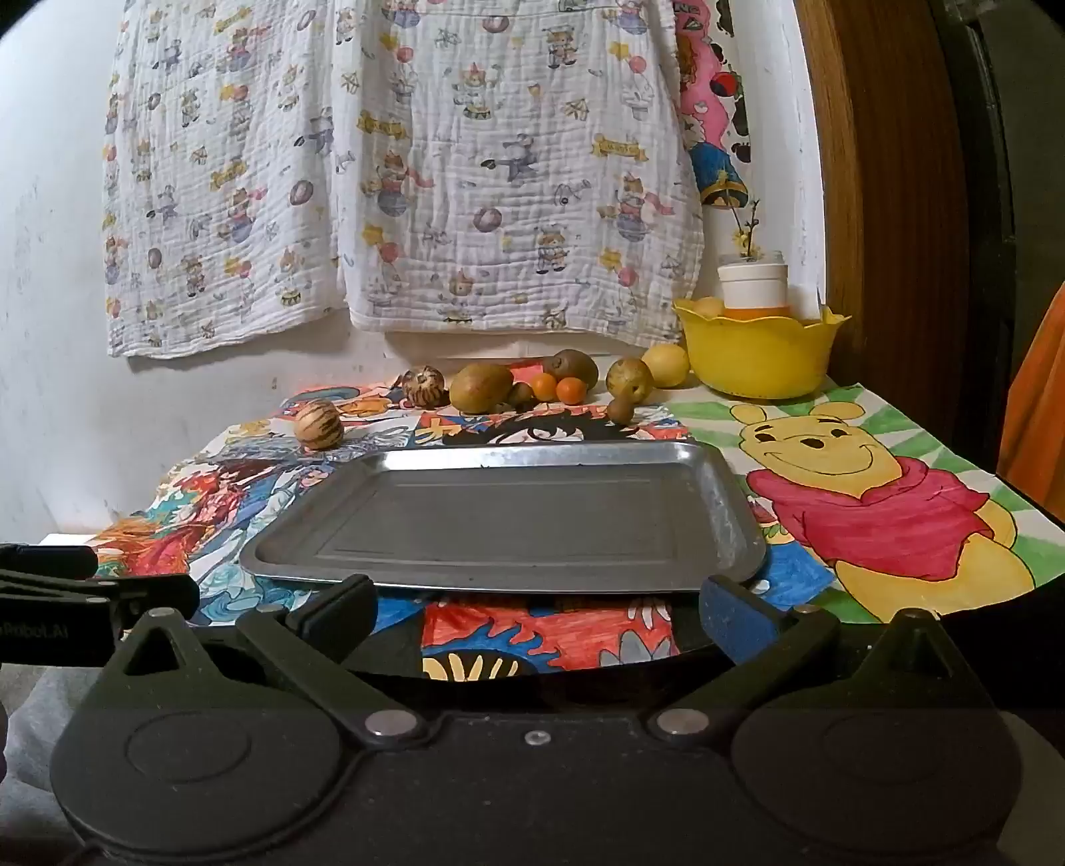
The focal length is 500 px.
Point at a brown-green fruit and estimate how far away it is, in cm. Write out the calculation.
Pixel: (481, 387)
Edges: (448, 389), (511, 389)
Span in pixels = 511 - 448 = 63 px
True span ≈ 6.8 cm
Depth = focal length * true span / span in pixels = 500 * 6.8 / 63 = 54.0 cm
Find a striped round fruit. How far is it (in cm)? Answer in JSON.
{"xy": [318, 424], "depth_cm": 46.1}
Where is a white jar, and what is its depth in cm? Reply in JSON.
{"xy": [754, 285], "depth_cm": 46.4}
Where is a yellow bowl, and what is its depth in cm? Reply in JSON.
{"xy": [756, 357], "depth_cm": 45.7}
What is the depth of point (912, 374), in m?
0.48
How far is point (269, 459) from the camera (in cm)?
44.3
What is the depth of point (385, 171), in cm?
53.6
